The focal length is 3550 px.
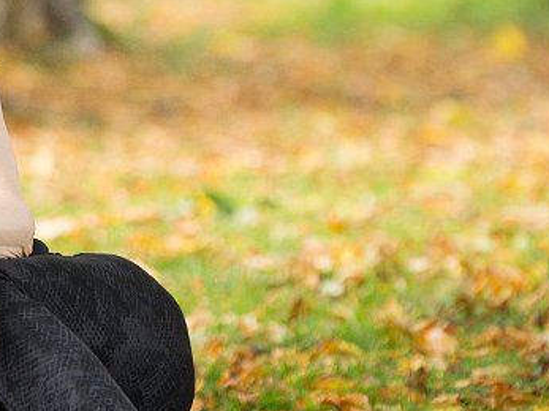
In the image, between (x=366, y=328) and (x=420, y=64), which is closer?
(x=366, y=328)

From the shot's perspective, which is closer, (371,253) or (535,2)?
(371,253)

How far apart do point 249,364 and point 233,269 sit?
2.27m

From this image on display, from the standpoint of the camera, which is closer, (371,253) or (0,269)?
(0,269)

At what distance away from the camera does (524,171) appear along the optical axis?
16343 mm

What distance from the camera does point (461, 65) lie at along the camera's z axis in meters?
24.9

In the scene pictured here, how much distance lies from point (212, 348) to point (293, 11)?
2188 centimetres

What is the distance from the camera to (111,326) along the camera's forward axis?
691 cm

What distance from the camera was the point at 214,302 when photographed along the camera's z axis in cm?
1149

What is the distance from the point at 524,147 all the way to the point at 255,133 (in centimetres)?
195

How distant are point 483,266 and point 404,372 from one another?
7.47 feet

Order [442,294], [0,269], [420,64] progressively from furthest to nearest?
1. [420,64]
2. [442,294]
3. [0,269]

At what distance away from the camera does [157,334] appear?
709 cm

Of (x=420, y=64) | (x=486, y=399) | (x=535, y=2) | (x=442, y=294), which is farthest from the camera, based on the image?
(x=535, y=2)

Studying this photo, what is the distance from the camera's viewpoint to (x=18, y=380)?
650cm

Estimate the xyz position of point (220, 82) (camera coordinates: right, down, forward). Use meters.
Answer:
(-0.35, -0.80, 23.29)

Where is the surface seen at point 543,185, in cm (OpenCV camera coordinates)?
(117, -9, 1547)

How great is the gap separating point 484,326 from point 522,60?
14.5 meters

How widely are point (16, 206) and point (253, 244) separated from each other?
637cm

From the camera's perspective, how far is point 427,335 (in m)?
10.6

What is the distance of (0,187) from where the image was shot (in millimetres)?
6928

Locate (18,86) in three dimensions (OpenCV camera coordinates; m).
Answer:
(-1.50, -0.70, 20.78)

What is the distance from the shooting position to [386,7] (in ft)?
106
